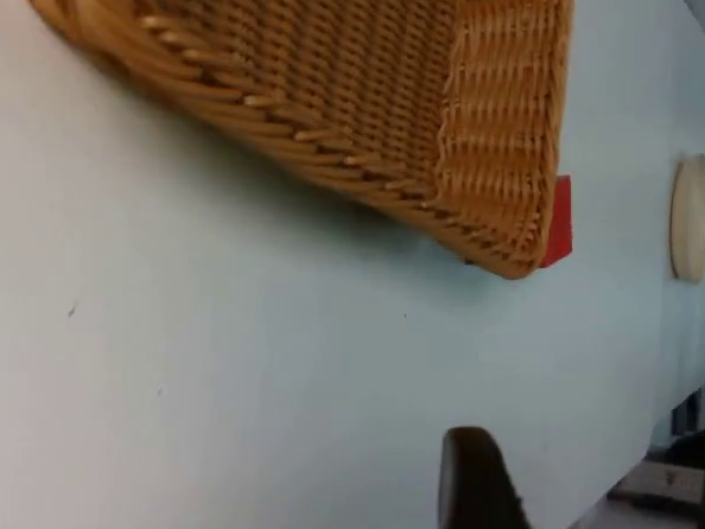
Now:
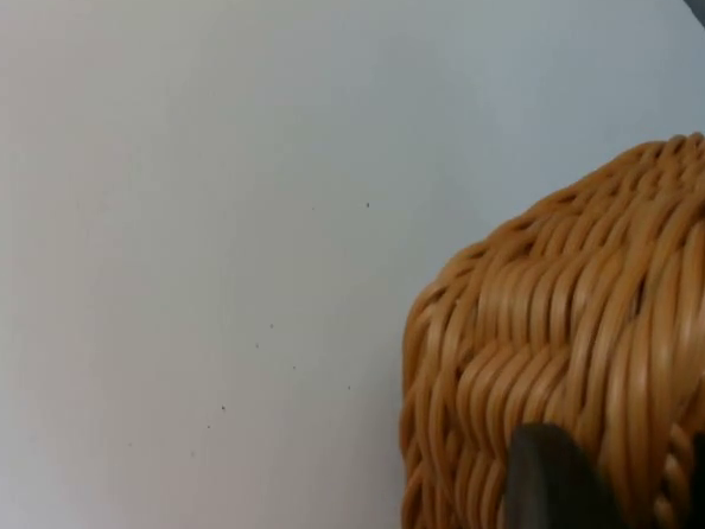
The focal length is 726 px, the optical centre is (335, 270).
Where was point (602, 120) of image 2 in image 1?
out of view
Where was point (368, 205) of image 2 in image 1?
out of view
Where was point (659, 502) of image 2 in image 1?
on the gripper
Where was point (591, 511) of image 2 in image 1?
on the gripper
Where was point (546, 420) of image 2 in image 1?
moved
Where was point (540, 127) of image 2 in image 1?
out of view
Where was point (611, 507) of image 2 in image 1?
on the gripper
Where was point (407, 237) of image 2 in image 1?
out of view
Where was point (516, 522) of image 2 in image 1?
on the gripper
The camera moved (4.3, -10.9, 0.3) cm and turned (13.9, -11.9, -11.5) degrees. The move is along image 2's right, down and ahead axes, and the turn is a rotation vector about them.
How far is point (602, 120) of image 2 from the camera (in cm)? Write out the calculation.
Match in image 1: out of view, so can't triangulate
Depth: about 44.0 cm
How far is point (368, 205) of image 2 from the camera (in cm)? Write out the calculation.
Match in image 1: out of view, so can't triangulate
Depth: about 31.2 cm
